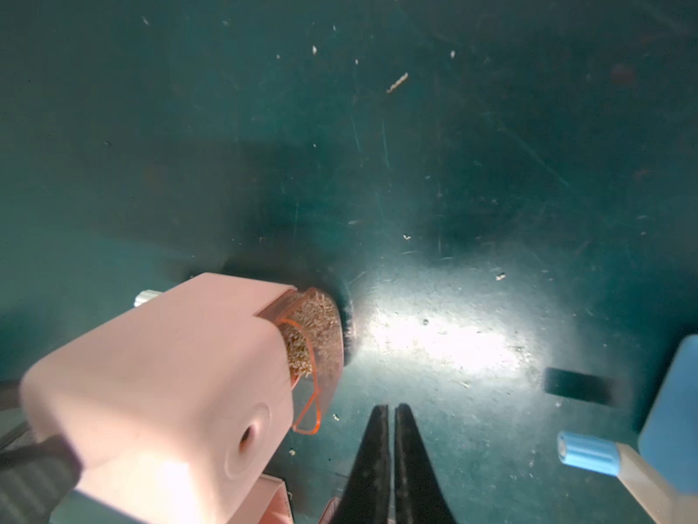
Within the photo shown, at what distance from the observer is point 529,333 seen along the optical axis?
11.9cm

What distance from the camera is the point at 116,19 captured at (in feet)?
0.47

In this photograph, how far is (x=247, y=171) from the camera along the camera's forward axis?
143mm

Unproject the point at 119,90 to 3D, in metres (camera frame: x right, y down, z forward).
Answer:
(-0.110, -0.078, 0.155)

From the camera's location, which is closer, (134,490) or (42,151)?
(134,490)

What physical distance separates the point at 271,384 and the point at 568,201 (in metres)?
0.13

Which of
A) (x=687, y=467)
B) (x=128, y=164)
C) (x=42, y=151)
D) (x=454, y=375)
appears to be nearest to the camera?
(x=687, y=467)

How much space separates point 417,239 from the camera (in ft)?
0.41

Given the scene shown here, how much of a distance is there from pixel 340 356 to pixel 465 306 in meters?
0.07

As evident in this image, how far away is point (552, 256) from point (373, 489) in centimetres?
9.7

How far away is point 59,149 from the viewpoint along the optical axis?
7.23 inches

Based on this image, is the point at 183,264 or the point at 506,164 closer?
the point at 506,164

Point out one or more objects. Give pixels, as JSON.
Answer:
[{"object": "orange see-through tray", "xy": [321, 346]}]

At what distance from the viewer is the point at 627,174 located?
8.9cm

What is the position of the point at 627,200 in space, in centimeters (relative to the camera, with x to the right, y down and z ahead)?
(9.7, -2.0, 9.2)

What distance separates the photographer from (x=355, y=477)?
6.9 cm

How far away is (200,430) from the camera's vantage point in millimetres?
87

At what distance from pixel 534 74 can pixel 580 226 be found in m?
0.05
